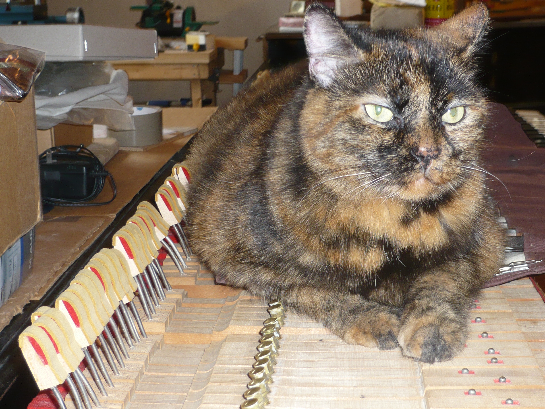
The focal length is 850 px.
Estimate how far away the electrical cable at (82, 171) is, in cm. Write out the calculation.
Endpoints: (40, 179), (114, 179)
Actual span ≈ 8.8 cm
Span in pixels = 114 − 40 = 74 px
Distance = focal length × actual span ÷ span in pixels = 850 × 8.8 ÷ 74 = 101.1 cm
